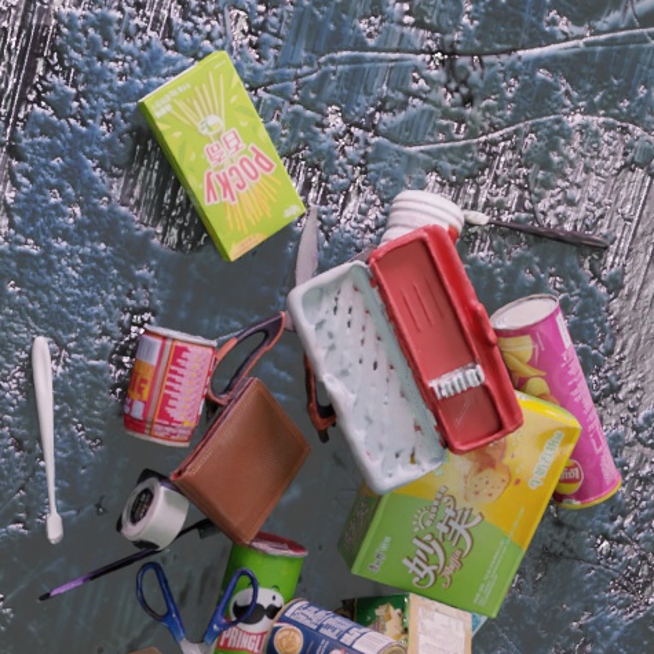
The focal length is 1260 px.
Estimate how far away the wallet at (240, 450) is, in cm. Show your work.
Opposite edges: (284, 410), (204, 515)
Real size parallel to the image plane: about 11.7 cm
Size in pixels = sqrt((284 - 204)^2 + (515 - 410)^2) = 132 px
Distance from the camera = focal length * real size / size in pixels = 1260 * 11.7 / 132 = 111.7 cm
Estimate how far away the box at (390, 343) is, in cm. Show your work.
Opposite edges: (300, 239), (390, 490)
Real size parallel to the image plane: about 23.2 cm
Size in pixels = sqrt((390 - 300)^2 + (490 - 239)^2) = 267 px
Distance from the camera = focal length * real size / size in pixels = 1260 * 23.2 / 267 = 109.5 cm
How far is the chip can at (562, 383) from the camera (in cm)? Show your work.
Opposite edges: (519, 298), (595, 505)
Real size parallel to the image plane: about 21.9 cm
Size in pixels = sqrt((595 - 519)^2 + (505 - 298)^2) = 221 px
Distance from the camera = focal length * real size / size in pixels = 1260 * 21.9 / 221 = 124.9 cm
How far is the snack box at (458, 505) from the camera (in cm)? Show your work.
Opposite edges: (519, 394), (424, 597)
Real size parallel to the image plane: about 21.2 cm
Size in pixels = sqrt((519 - 424)^2 + (597 - 394)^2) = 224 px
Distance from the camera = focal length * real size / size in pixels = 1260 * 21.2 / 224 = 119.2 cm
